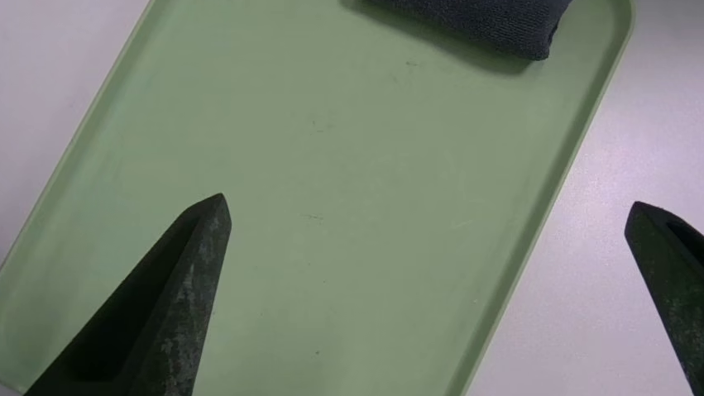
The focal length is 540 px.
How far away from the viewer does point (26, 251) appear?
1.062ft

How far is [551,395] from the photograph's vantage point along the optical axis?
0.30 meters

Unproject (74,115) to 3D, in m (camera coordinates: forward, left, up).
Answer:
(0.340, 0.168, 0.050)

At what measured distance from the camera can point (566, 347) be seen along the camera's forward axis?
30.9 centimetres

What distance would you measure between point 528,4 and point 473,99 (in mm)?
62

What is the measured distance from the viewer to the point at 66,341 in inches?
12.44

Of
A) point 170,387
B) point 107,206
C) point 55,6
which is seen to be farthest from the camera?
point 55,6

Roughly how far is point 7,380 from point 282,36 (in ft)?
0.85

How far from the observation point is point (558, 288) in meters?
0.31

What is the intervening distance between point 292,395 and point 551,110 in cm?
23.5

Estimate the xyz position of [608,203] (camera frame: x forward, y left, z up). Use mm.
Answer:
(321, -160, -3)

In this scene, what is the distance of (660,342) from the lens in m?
0.31

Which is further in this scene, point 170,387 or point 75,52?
point 75,52

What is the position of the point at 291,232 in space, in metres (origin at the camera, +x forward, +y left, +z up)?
(0.323, 0.036, -0.021)

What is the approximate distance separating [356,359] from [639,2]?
0.29 m

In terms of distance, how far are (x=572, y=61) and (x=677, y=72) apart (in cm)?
7.0

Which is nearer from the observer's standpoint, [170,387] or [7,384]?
[170,387]

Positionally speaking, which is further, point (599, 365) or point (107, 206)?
point (107, 206)

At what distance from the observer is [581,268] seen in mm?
316

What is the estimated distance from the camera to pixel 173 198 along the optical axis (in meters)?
0.33

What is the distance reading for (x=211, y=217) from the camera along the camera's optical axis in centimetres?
11.5

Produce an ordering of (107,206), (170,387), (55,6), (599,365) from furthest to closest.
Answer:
(55,6) → (107,206) → (599,365) → (170,387)

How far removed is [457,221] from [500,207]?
29 mm
